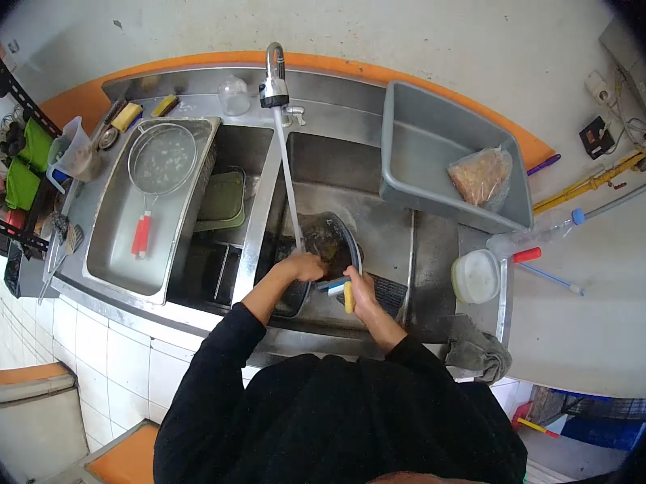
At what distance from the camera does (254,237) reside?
1.781ft

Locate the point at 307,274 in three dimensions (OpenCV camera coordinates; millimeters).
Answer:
(-30, 63, 483)

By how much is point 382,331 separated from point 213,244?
631 millimetres

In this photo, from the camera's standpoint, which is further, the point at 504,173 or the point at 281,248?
the point at 281,248

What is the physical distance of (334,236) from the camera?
2.305 ft

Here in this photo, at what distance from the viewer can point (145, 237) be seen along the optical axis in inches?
21.73

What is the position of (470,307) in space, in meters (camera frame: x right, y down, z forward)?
(0.400, 0.174, 0.567)

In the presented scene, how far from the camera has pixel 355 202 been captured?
0.918 metres

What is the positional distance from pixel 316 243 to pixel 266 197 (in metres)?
0.202

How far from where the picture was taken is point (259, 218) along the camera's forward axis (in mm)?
549

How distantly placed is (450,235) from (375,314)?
0.364 meters

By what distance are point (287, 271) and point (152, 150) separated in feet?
1.891

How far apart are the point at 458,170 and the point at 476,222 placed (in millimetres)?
160

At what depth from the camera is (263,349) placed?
1.511ft

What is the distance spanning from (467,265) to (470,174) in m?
0.264

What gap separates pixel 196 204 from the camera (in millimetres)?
637

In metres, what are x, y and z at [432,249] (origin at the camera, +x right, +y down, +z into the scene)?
(0.361, 0.023, 0.763)

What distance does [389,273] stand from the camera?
883 mm

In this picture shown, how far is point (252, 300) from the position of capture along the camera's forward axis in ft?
1.329
